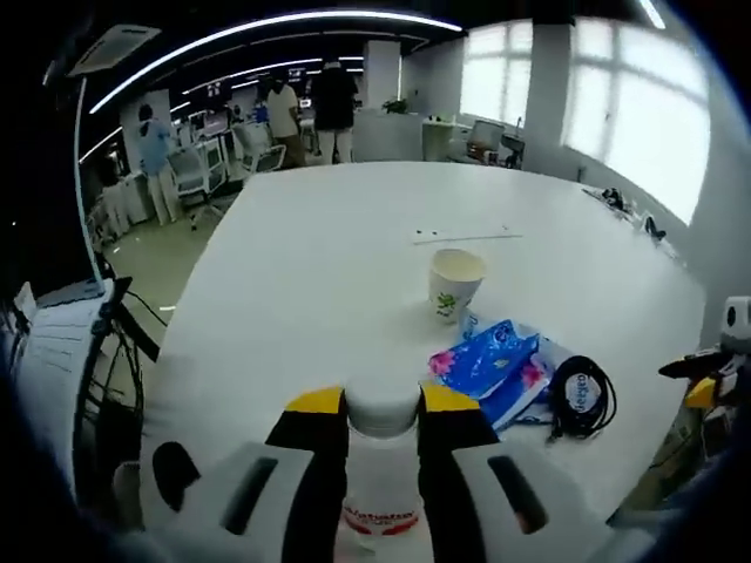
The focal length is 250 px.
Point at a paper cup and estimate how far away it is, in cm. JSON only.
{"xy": [458, 270], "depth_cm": 29.2}
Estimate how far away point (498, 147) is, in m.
2.461
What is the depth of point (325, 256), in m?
0.437
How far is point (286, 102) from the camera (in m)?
1.972
